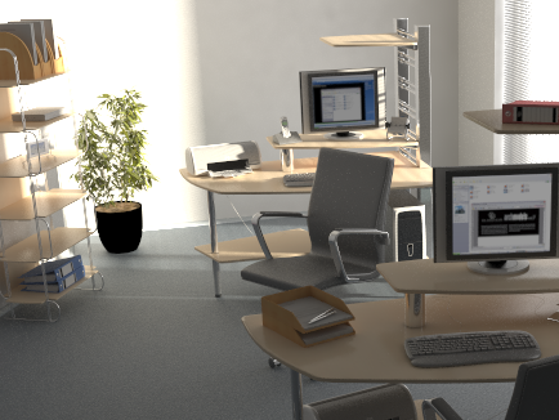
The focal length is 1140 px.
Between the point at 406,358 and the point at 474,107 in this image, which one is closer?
the point at 406,358

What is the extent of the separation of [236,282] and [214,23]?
209cm

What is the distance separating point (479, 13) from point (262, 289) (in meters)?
2.63

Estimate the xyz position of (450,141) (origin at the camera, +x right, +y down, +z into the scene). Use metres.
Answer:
(1.32, -0.53, 8.86)

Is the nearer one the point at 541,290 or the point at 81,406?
the point at 541,290

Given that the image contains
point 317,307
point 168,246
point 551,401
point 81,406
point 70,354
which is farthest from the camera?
point 168,246

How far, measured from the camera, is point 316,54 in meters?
8.52

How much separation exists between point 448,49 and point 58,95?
289 centimetres

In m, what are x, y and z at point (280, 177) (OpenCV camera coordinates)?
(0.01, -0.19, 6.83)

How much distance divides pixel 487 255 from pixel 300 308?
29.4 inches

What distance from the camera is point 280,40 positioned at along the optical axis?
27.8ft

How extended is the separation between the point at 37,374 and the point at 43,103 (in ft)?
6.91

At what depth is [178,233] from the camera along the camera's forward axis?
8466 mm

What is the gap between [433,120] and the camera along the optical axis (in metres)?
8.79

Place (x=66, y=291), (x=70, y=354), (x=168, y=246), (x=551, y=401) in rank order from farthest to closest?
1. (x=168, y=246)
2. (x=66, y=291)
3. (x=70, y=354)
4. (x=551, y=401)

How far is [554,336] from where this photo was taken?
412 centimetres

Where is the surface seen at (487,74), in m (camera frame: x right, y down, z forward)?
(1.47, -0.96, 8.09)

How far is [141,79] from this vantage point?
8.36m

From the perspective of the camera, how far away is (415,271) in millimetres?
4450

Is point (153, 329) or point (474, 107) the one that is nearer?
point (153, 329)

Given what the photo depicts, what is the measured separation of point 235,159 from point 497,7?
87.5 inches

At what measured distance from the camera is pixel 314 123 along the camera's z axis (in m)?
6.99

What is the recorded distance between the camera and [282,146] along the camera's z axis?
22.7 ft
